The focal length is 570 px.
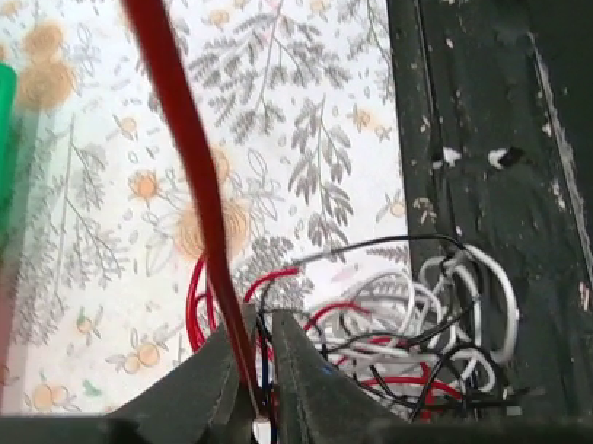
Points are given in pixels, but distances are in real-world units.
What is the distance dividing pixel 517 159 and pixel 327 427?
28.6 centimetres

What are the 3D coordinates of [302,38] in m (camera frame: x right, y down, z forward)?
(0.003, -0.119, 0.380)

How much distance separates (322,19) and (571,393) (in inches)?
10.55

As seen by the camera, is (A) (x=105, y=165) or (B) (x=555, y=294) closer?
(B) (x=555, y=294)

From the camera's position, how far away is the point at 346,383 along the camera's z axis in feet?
0.30

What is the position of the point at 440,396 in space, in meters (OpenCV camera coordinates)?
(0.070, 0.084, 0.275)

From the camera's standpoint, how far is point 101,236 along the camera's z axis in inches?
13.02

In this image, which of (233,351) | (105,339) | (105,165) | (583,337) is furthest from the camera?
(105,165)

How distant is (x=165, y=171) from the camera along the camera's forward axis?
1.135 feet

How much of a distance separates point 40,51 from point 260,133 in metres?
0.18

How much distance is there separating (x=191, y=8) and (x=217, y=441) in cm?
37.9

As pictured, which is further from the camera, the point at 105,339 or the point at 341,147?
the point at 341,147

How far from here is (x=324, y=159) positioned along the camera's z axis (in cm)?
33.7

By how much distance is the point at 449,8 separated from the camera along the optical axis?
380 mm

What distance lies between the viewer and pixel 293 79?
1.200 ft

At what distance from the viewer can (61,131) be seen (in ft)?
1.21

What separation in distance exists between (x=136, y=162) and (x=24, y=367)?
5.37 inches

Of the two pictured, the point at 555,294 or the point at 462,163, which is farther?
the point at 462,163

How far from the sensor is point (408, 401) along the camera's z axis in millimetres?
273

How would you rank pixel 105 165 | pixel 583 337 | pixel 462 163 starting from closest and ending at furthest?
pixel 583 337 → pixel 462 163 → pixel 105 165

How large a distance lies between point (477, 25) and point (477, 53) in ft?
0.07

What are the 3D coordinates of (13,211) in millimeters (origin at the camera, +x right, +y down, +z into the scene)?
(-175, -6, 345)

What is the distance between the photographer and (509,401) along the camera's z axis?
272mm
